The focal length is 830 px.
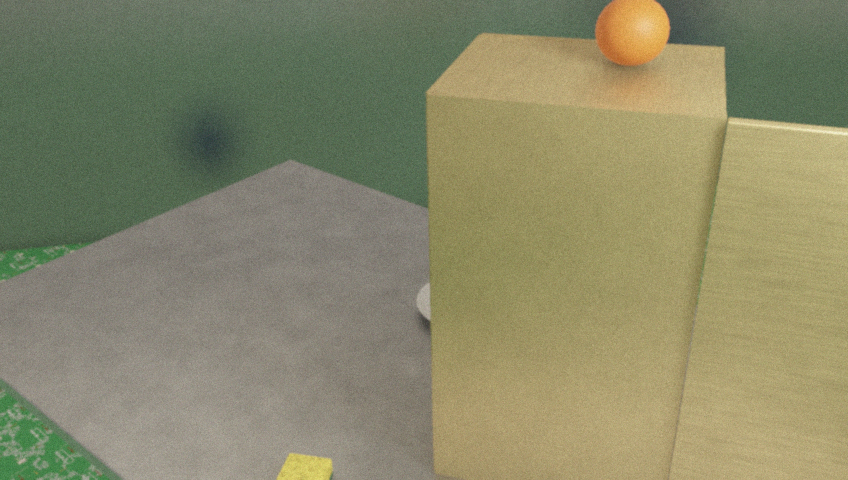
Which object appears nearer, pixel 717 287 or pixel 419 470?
pixel 717 287

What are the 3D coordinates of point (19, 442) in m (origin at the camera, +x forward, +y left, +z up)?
(2.491, 1.221, -0.611)

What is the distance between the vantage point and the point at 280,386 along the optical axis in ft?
4.247

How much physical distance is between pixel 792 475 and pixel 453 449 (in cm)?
41.1

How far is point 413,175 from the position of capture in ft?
12.144

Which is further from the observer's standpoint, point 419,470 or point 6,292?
point 6,292

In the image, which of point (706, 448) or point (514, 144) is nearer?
point (514, 144)

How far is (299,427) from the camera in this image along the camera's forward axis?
1211 millimetres

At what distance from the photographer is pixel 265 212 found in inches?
71.92

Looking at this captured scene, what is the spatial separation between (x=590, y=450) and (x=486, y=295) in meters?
0.246

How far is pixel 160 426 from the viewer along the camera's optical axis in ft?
4.000

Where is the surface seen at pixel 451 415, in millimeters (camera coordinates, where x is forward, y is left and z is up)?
(1067, -36, -227)

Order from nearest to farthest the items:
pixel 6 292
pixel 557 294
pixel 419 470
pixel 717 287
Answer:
pixel 717 287 < pixel 557 294 < pixel 419 470 < pixel 6 292

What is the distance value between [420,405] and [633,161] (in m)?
0.572

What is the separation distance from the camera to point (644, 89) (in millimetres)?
866

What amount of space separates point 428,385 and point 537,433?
0.937 feet

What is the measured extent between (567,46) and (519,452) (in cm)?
51.6

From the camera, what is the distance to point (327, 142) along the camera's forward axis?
11.669ft

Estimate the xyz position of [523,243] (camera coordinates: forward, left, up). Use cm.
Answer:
(91.6, -11.0, -0.4)

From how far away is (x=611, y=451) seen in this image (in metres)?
1.017

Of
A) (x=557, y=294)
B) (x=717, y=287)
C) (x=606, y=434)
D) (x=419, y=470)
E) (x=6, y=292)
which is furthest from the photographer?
(x=6, y=292)

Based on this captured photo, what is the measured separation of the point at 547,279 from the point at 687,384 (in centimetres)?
19.7

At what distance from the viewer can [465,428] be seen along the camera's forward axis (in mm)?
1070
